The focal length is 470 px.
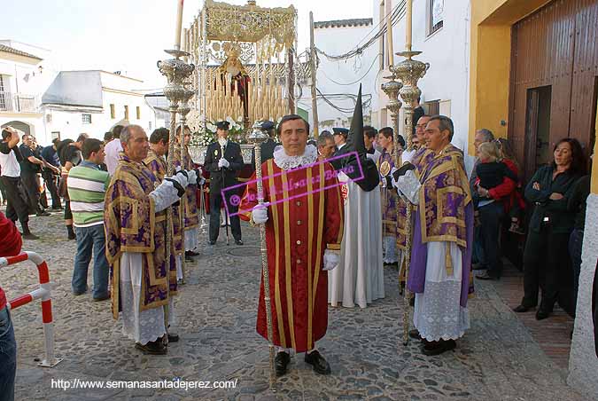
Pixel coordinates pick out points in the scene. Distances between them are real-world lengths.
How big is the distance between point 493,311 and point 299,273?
2542 millimetres

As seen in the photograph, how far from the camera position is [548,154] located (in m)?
6.06

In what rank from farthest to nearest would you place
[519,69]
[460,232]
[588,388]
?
[519,69] → [460,232] → [588,388]

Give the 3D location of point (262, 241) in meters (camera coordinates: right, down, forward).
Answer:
(-0.27, 0.30, 3.44)

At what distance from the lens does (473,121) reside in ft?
23.3

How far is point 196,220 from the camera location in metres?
7.16

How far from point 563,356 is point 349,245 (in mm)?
2269

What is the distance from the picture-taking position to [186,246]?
7262 millimetres

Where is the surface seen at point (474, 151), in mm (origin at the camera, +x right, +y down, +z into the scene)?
(2643, -741, 7102)

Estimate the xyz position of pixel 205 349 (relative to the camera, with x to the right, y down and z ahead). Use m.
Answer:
(-0.84, 1.34, 4.22)

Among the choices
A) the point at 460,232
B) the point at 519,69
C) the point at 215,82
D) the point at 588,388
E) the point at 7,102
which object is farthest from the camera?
the point at 7,102

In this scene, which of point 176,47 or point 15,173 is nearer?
point 176,47

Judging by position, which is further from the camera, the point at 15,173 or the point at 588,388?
the point at 15,173

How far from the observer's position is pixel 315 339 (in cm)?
369

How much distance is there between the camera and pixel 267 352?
163 inches

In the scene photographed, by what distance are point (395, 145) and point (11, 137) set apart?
7.67m

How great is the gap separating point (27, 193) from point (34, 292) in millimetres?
7206

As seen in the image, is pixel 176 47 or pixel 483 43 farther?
pixel 483 43

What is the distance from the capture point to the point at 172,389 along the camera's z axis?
3.58m

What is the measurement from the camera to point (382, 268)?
549cm

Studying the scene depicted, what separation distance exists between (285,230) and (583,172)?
9.87 ft

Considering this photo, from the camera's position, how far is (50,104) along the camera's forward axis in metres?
28.7

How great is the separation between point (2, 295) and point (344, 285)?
3.61 m
